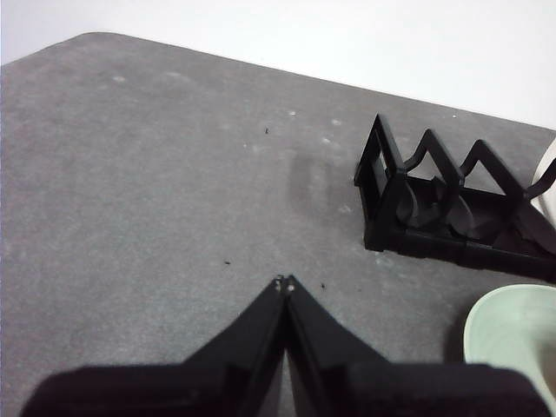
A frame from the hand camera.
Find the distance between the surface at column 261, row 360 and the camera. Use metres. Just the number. 0.08
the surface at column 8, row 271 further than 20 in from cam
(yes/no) No.
